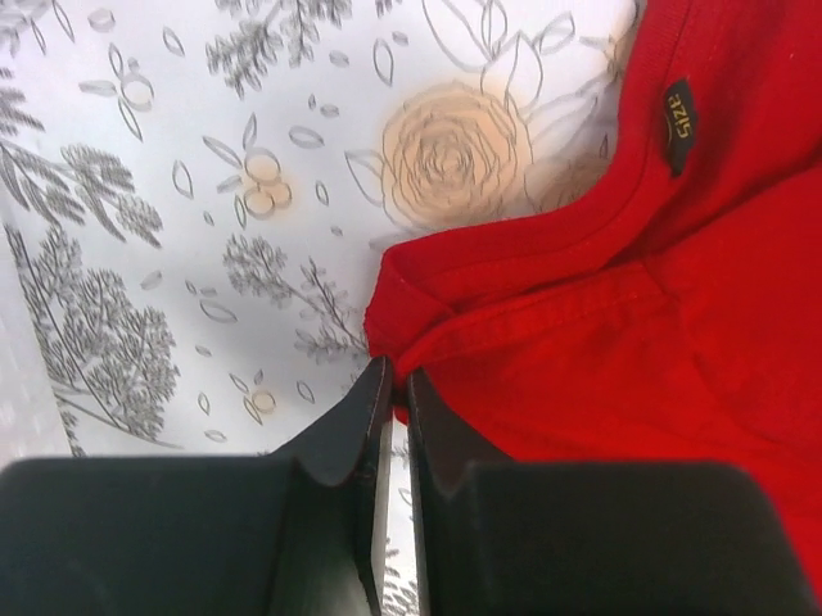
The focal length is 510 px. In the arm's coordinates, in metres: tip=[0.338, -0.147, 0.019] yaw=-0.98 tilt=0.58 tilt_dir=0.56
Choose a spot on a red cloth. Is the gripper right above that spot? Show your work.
Red cloth: pixel (637, 321)
Where the gripper would land: (396, 373)
Offset right in the image ≈ 0.069 m
Offset up in the image ≈ 0.016 m
Image right, in the arm's axes = (cos(yaw), sin(yaw)) = (cos(-0.98), sin(-0.98)) = (0.557, -0.830)
Image up, in the arm's axes = (-sin(yaw), cos(yaw)) = (0.830, 0.557)
Move = offset right * image right + offset up * image up = 0.069 * (0.557, -0.830) + 0.016 * (0.830, 0.557) = (0.052, -0.048) m
New position = tip + move = (0.338, -0.147) + (0.052, -0.048) = (0.390, -0.195) m
Length of the move = sqrt(0.052^2 + (-0.048)^2) = 0.071 m
Lined up (within 0.02 m)? 0.071 >= 0.02, so no
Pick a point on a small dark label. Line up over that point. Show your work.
Small dark label: pixel (681, 114)
Where the gripper would land: (396, 373)
Offset right in the image ≈ 0.070 m
Offset up in the image ≈ 0.072 m
Image right, in the arm's axes = (cos(yaw), sin(yaw)) = (cos(-0.98), sin(-0.98)) = (0.557, -0.830)
Image up, in the arm's axes = (-sin(yaw), cos(yaw)) = (0.830, 0.557)
Move = offset right * image right + offset up * image up = 0.070 * (0.557, -0.830) + 0.072 * (0.830, 0.557) = (0.099, -0.018) m
New position = tip + move = (0.338, -0.147) + (0.099, -0.018) = (0.437, -0.165) m
Length of the move = sqrt(0.099^2 + (-0.018)^2) = 0.101 m
Lined up to begin with (within 0.02 m)? 0.101 >= 0.02, so no
